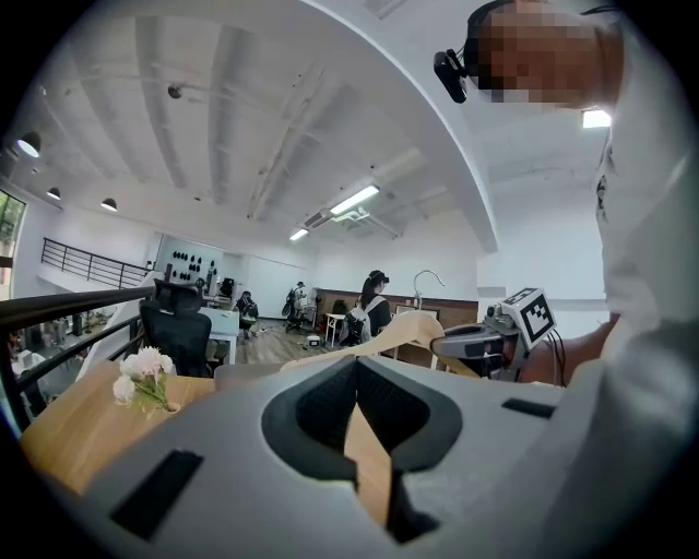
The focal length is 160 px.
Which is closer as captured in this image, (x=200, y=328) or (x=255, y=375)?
(x=255, y=375)

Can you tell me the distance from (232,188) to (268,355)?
13.840ft

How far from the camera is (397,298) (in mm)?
3348

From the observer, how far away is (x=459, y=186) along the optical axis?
3.295 feet

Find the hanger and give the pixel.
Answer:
(404, 326)

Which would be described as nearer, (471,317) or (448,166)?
(448,166)

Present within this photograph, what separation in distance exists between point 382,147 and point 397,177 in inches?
21.39

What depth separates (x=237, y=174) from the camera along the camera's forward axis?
2.968 meters

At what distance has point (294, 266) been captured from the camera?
217.42 inches

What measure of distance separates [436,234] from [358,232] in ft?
6.975

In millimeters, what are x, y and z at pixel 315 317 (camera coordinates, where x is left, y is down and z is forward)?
(1159, 1308, 5163)

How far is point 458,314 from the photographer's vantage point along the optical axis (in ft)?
8.010

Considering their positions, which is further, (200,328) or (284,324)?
(284,324)

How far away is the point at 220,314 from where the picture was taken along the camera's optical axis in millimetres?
1740

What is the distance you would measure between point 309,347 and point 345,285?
198.5cm

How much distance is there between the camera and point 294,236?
181.24 inches

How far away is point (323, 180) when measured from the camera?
2.978 m

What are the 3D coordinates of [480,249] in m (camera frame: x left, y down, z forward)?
(-2.029, -0.431, 2.192)
